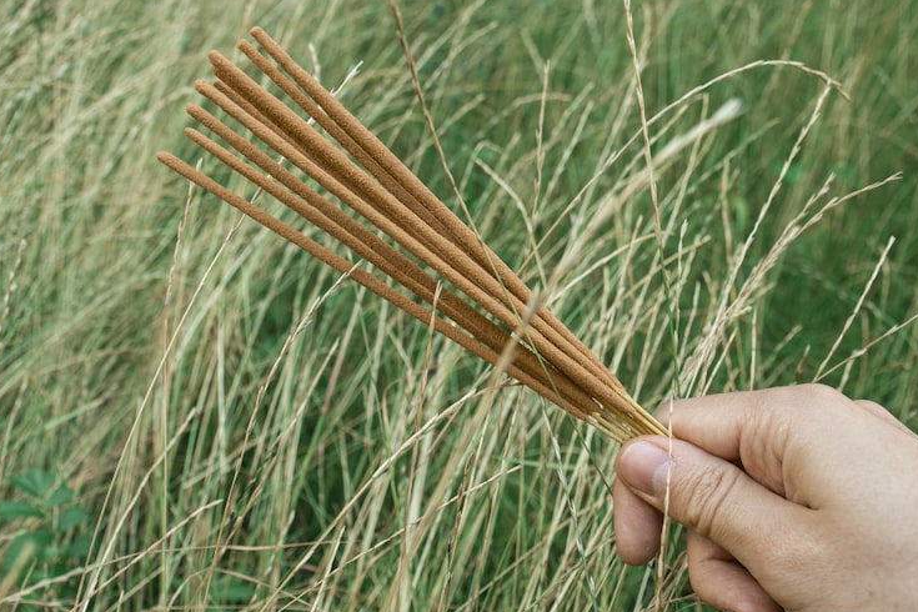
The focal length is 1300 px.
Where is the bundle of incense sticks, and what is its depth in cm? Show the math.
Pixel: (394, 234)
Edges: (202, 80), (663, 432)
Span in pixels = sqrt((663 - 202)^2 + (432 - 80)^2) = 580 px
True span: about 17.5 cm
Depth = focal length * true span / span in pixels = 1300 * 17.5 / 580 = 39.2 cm
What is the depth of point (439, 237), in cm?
38.4
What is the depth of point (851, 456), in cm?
37.2
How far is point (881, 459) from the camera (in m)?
0.369
